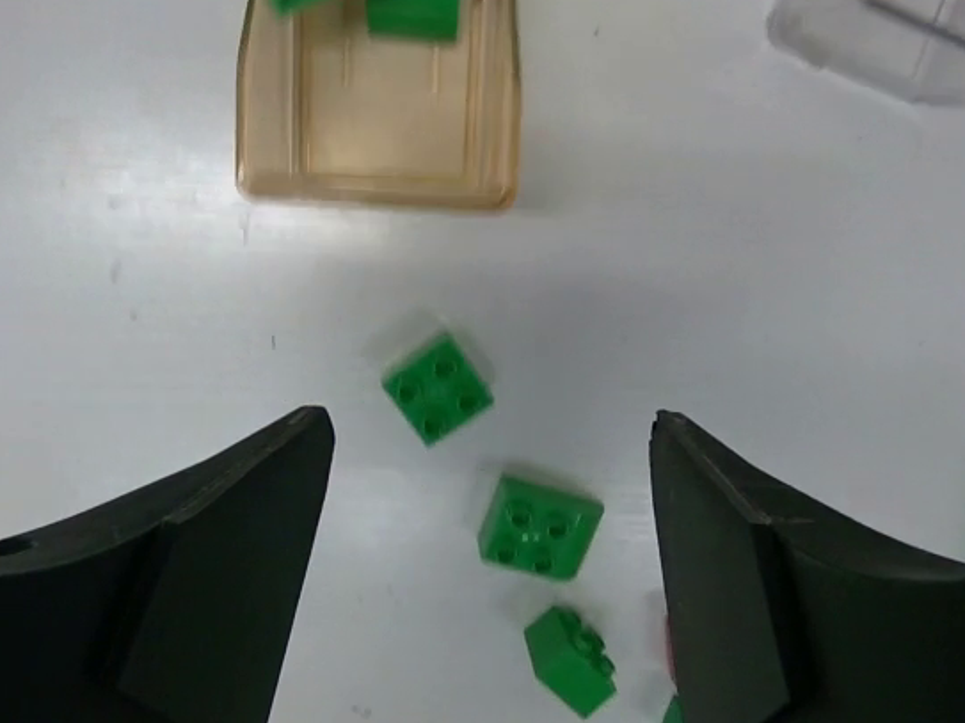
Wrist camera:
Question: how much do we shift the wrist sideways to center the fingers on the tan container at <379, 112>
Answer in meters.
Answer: 0.042 metres left to line up with the tan container at <379, 112>.

